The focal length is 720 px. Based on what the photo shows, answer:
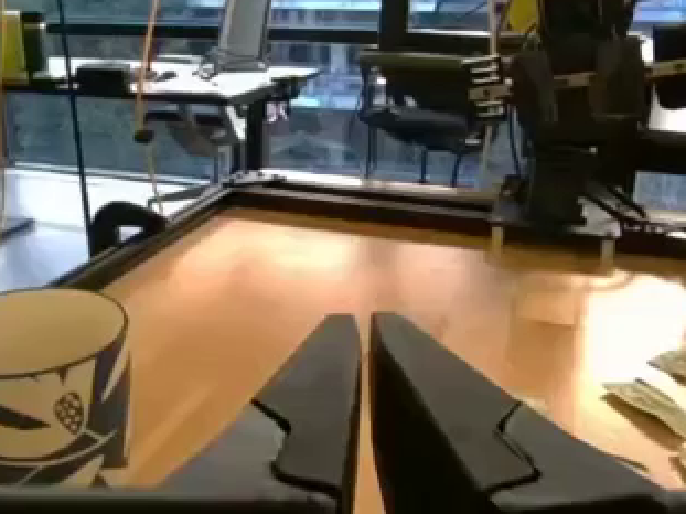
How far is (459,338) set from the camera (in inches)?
21.55

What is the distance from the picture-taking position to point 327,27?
3.083 m

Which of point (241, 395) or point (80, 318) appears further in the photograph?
point (241, 395)

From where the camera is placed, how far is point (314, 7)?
307.1cm

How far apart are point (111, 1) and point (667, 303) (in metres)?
3.235

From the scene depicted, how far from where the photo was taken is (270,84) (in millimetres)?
2323

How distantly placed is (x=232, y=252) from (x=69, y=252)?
8.732 feet

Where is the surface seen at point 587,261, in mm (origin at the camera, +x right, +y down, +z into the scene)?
(237, 4, 714)

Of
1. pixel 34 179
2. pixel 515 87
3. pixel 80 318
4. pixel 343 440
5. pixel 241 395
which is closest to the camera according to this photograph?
pixel 343 440

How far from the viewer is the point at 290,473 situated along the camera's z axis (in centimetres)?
6.1

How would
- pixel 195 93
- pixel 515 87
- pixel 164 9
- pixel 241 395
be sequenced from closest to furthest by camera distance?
pixel 241 395 < pixel 515 87 < pixel 195 93 < pixel 164 9

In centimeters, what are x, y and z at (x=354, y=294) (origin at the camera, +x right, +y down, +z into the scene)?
(0.8, 3.2, 61.7)

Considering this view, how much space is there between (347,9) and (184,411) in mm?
2850

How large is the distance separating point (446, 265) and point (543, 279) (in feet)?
0.290

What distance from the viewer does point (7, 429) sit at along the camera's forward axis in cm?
27.4

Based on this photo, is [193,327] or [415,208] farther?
[415,208]

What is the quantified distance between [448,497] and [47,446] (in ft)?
0.824

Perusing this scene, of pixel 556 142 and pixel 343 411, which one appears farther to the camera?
pixel 556 142

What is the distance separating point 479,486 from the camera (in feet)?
0.209

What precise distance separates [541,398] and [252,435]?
1.407ft

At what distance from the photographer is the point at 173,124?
3.076 meters

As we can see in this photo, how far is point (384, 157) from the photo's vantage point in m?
3.075

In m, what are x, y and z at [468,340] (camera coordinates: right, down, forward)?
(0.093, 0.062, 0.544)
